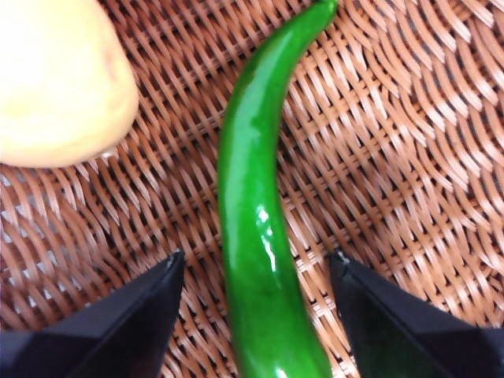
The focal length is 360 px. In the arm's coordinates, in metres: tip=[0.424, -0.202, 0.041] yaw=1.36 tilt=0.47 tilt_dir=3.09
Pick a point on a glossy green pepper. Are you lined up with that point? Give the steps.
Glossy green pepper: at (255, 212)
Spot straight below the gripper: (257, 261)
Offset right in the picture ~ 0.000 m
Offset up in the picture ~ 0.018 m
Picture right, in the arm's axes = (cos(yaw), sin(yaw)) = (cos(1.36), sin(1.36)) = (0.209, 0.978)
Picture up, in the arm's axes = (-sin(yaw), cos(yaw)) = (-0.978, 0.209)
Move = offset right * picture right + offset up * picture up = 0.000 * (0.209, 0.978) + 0.018 * (-0.978, 0.209) = (-0.018, 0.004) m
Target = tip + move = (0.424, -0.202) + (-0.018, 0.004) = (0.406, -0.198) m
Distance to move = sqrt((-0.018)**2 + 0.004**2) = 0.018 m
Lined up (within 0.02 m)? 0.018 < 0.02, so yes
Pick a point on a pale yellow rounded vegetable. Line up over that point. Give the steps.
Pale yellow rounded vegetable: at (60, 83)
Spot straight below the gripper: (257, 261)
Offset right in the picture ~ -0.055 m
Offset up in the picture ~ 0.056 m
Picture right, in the arm's axes = (cos(yaw), sin(yaw)) = (cos(1.36), sin(1.36)) = (0.209, 0.978)
Picture up, in the arm's axes = (-sin(yaw), cos(yaw)) = (-0.978, 0.209)
Move = offset right * picture right + offset up * picture up = -0.055 * (0.209, 0.978) + 0.056 * (-0.978, 0.209) = (-0.066, -0.042) m
Target = tip + move = (0.424, -0.202) + (-0.066, -0.042) = (0.358, -0.244) m
Distance to move = sqrt((-0.066)**2 + (-0.042)**2) = 0.078 m
Lined up already (within 0.02 m)? 0.078 >= 0.02, so no
